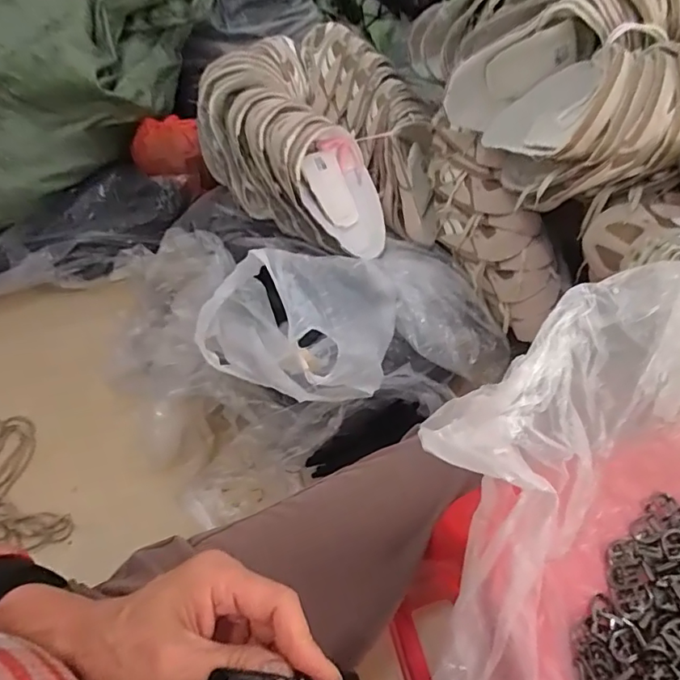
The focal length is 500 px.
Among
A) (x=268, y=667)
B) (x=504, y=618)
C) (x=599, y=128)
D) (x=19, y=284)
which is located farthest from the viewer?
(x=19, y=284)

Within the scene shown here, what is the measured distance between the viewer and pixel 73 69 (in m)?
1.063

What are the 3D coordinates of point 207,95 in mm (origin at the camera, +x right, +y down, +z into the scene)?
(-223, -418, 932)

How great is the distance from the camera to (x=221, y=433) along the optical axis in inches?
33.37

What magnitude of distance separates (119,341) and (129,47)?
598 millimetres

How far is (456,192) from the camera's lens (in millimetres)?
868

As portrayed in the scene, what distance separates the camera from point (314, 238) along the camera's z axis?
2.889ft

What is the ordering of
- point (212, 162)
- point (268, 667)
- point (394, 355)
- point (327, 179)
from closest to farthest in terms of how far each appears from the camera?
point (268, 667), point (394, 355), point (327, 179), point (212, 162)

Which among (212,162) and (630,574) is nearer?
(630,574)

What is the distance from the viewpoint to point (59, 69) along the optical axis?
1.059 m

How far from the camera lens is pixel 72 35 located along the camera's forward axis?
1.018 m

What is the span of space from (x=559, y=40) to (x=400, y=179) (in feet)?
1.020

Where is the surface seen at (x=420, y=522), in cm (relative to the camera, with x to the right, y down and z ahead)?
(7.3, 16.4, 42.7)

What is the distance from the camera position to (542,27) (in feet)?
2.367

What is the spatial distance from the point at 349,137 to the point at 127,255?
0.500m

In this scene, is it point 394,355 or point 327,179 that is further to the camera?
point 327,179

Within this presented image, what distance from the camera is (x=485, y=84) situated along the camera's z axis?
31.00 inches

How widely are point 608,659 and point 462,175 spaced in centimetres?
75.3

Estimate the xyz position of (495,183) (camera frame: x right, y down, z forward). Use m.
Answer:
(0.254, -0.250, 0.812)

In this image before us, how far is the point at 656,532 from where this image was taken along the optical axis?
1.002 ft

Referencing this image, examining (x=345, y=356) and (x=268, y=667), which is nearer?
(x=268, y=667)

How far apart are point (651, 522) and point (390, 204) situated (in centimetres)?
74.0

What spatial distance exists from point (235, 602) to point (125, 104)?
45.11 inches
